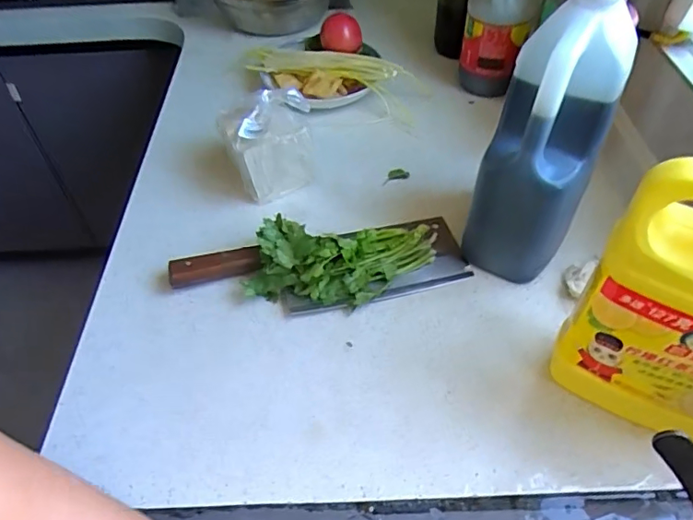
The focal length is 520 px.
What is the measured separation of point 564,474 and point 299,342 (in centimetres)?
24.5

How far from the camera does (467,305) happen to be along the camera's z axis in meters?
0.51

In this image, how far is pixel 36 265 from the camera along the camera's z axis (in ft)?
5.86

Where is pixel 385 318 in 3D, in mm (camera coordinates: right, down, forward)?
(38, 56, 501)

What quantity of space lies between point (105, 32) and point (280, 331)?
4.710 feet

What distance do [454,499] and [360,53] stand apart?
0.68m

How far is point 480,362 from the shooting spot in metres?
0.47

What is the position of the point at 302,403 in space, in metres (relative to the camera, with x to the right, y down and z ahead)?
(-0.038, 0.124, 0.451)

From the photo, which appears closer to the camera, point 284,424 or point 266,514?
point 266,514

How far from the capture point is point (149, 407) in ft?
1.51

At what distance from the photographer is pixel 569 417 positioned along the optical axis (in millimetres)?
439

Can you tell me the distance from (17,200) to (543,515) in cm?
161.8

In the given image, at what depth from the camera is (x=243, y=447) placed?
0.42m

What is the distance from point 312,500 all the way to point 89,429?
7.89 inches

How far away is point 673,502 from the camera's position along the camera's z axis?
39.6 centimetres

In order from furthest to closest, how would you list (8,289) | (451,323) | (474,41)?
(8,289), (474,41), (451,323)

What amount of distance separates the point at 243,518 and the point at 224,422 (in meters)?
0.08

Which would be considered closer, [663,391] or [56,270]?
[663,391]

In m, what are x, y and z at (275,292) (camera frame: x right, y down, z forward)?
(-0.071, 0.032, 0.514)

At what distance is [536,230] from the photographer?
0.47 m

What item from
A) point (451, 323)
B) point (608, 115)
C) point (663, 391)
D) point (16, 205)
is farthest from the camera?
point (16, 205)

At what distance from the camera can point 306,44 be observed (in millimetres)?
907
